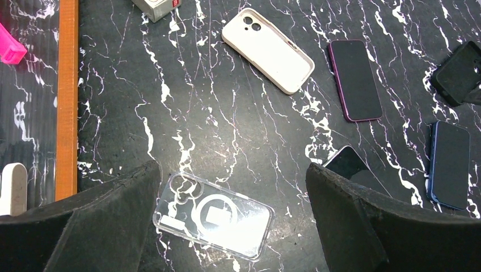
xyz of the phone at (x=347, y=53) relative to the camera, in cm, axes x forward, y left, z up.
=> [42.4, -19.5, 14.8]
